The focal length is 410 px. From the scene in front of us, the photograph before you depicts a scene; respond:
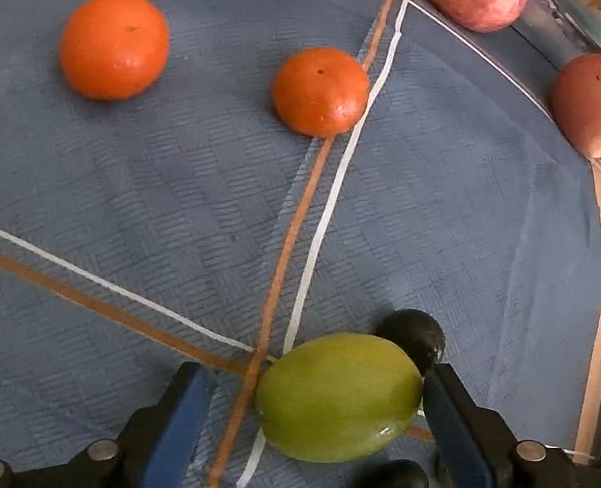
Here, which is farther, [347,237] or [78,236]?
[347,237]

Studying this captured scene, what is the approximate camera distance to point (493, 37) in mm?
249

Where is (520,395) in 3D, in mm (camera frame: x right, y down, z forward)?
(107, 73, 168)

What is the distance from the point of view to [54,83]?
121 millimetres

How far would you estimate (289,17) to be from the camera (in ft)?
0.559

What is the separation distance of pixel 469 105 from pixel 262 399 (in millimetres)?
181

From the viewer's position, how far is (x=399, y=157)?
0.566 feet

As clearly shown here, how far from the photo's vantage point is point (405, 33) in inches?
7.76

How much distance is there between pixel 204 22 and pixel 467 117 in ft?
0.454

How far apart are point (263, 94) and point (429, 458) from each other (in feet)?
0.522

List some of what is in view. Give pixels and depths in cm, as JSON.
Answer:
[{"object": "green pear", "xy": [339, 397], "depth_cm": 10.1}]

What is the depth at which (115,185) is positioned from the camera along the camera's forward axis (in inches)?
4.84

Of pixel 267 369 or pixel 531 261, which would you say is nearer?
pixel 267 369

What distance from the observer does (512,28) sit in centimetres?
27.5

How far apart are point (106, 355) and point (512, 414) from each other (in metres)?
0.174

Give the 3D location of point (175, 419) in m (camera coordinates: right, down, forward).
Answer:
(-0.029, 0.040, 0.084)

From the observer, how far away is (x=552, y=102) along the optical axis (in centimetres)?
24.7

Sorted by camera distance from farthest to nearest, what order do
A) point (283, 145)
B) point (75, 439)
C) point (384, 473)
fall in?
point (283, 145)
point (384, 473)
point (75, 439)
